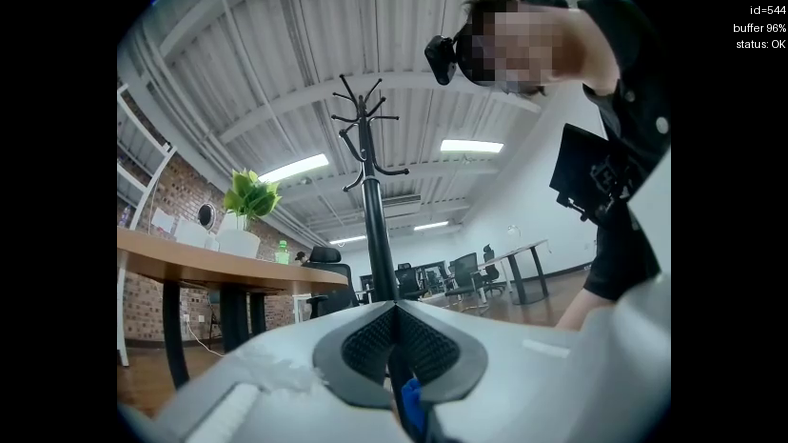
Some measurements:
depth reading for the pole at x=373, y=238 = 0.32 m
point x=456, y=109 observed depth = 1.95 m
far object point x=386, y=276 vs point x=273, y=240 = point x=273, y=240
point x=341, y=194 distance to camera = 3.35 m
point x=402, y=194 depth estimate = 3.91 m
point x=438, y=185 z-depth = 3.81 m
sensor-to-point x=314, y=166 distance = 1.80 m
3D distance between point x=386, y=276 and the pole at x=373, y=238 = 0.09 m
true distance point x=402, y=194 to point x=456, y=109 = 2.39 m
